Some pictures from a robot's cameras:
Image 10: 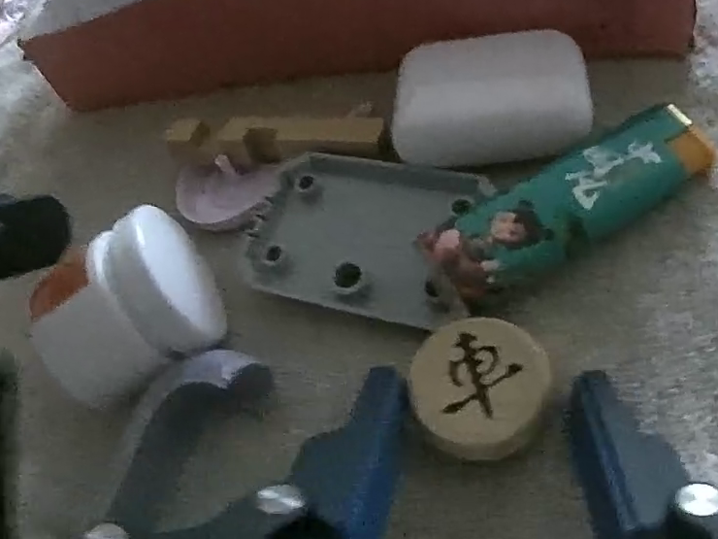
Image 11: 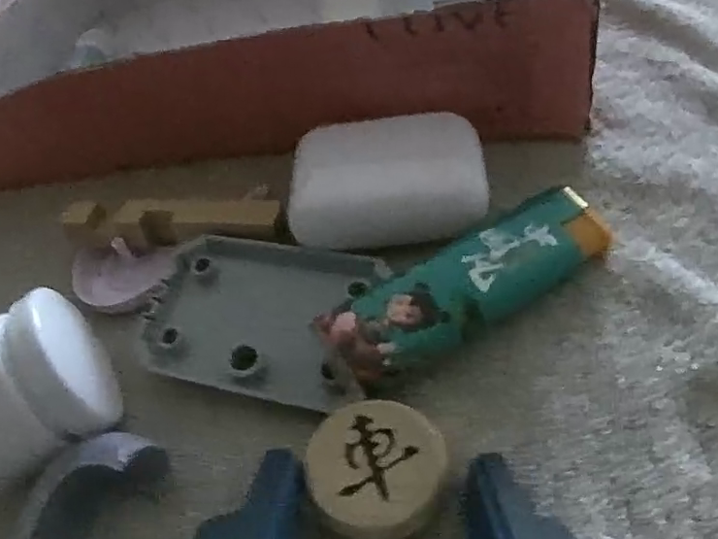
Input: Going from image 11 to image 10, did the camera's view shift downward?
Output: yes
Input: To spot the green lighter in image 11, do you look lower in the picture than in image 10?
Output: yes
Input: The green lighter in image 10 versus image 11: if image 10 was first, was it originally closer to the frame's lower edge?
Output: no
